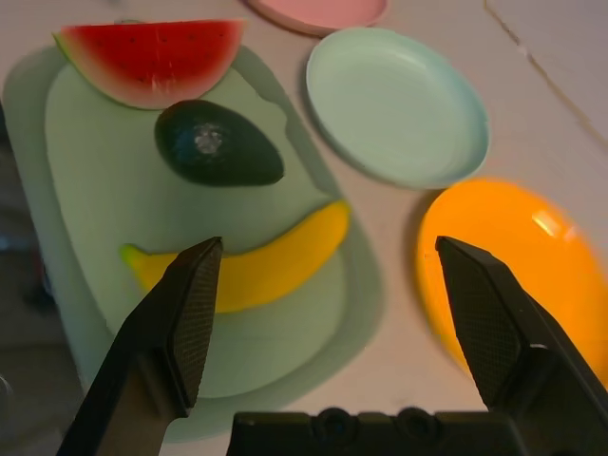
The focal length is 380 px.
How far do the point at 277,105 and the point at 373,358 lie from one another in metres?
0.23

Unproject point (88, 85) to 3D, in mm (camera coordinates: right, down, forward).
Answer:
(-171, -115, 301)

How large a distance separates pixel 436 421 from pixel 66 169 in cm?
28.9

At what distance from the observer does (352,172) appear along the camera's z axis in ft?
1.11

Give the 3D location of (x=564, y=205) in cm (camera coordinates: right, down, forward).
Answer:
(27.6, -2.3, 38.4)

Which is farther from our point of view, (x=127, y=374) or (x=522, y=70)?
(x=522, y=70)

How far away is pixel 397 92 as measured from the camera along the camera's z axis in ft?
1.28

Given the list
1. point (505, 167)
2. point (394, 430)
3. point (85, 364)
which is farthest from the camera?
point (505, 167)

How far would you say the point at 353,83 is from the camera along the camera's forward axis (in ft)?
1.24

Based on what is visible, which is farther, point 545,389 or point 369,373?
point 369,373

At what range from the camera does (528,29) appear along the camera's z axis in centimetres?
49.7

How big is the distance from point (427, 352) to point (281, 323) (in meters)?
0.12

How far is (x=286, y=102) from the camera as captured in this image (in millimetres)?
353

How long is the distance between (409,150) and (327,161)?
0.284 feet

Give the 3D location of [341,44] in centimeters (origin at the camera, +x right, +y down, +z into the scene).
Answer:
(4.4, -18.9, 38.3)

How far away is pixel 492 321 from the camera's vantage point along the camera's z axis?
0.09 meters

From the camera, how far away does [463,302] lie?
0.11 metres

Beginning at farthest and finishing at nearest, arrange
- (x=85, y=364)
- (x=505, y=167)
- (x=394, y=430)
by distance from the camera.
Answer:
(x=505, y=167), (x=85, y=364), (x=394, y=430)

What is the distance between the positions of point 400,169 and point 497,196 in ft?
0.30

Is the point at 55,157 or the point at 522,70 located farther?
the point at 522,70

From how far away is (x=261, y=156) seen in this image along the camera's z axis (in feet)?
0.91

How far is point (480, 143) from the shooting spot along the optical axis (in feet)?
1.24

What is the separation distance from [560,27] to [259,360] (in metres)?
0.60
